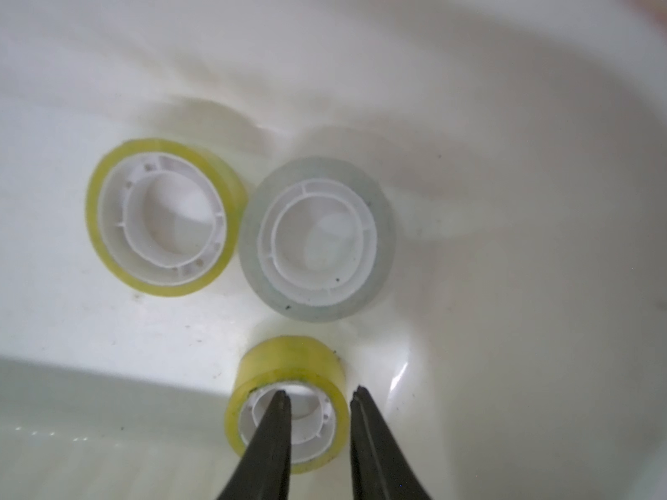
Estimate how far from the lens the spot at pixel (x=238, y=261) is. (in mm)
Looks like 98 millimeters.
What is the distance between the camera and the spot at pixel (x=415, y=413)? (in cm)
Maybe 13.0 centimeters.
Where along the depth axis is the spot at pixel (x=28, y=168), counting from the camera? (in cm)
Maybe 8.3 centimeters.
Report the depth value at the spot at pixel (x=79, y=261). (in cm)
The camera is 9.3 centimeters from the spot at pixel (x=79, y=261).
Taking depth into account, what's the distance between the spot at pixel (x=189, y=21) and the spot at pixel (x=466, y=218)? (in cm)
Approximately 10.7 centimeters.
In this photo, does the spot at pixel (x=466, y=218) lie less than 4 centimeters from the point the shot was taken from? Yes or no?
no
